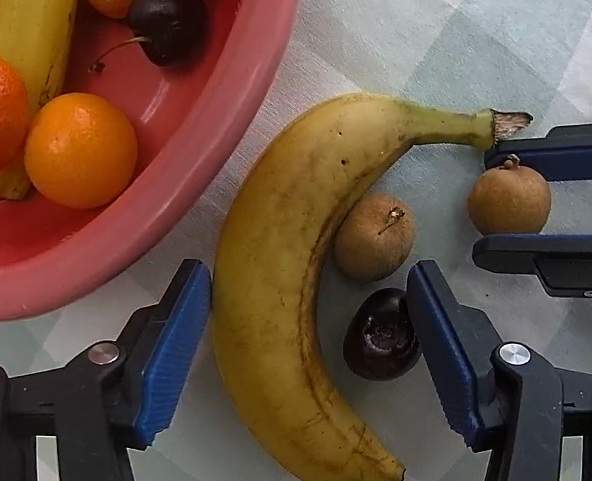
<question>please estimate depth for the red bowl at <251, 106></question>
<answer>about 8.6cm</answer>
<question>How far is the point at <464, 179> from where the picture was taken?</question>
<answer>about 14.3cm</answer>
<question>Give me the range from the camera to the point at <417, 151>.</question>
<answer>about 14.3cm</answer>
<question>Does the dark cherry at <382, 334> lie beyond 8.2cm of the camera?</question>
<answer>yes</answer>
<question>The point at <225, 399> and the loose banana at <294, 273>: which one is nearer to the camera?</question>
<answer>the loose banana at <294, 273></answer>
